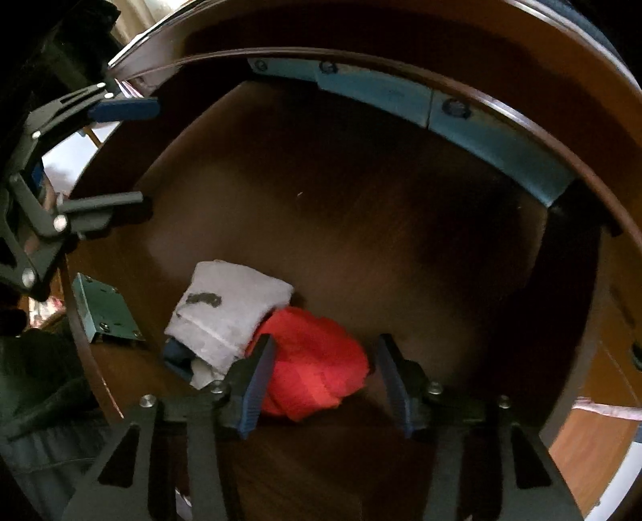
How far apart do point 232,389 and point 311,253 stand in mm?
101

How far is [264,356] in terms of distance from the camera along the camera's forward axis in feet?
0.33

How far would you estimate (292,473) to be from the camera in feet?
0.39

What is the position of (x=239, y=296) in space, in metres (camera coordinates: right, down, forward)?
(-0.047, 0.011, 0.131)

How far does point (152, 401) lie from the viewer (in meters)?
0.06

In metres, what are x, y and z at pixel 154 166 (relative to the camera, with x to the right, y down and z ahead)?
(-0.211, -0.137, 0.229)

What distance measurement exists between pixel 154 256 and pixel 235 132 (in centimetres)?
14.5

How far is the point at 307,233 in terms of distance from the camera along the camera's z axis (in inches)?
6.41

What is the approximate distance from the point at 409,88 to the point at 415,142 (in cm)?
4.9

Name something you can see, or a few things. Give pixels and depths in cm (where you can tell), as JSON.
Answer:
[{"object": "metal lock plate", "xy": [104, 308]}, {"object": "open dark wooden drawer", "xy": [361, 200], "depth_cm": 16.2}, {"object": "blue-grey strip", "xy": [441, 116], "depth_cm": 15.2}, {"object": "crumpled red underwear", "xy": [316, 368], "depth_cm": 11.0}]

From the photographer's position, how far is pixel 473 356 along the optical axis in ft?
0.40

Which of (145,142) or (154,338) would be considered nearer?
(154,338)

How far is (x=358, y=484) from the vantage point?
0.11 m

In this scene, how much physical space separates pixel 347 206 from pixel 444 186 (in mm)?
73

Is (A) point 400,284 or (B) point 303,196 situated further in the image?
(B) point 303,196

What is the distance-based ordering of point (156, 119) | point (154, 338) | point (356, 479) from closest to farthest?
point (356, 479) → point (154, 338) → point (156, 119)

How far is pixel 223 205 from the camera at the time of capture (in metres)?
0.18

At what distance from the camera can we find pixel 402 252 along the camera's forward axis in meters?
0.15
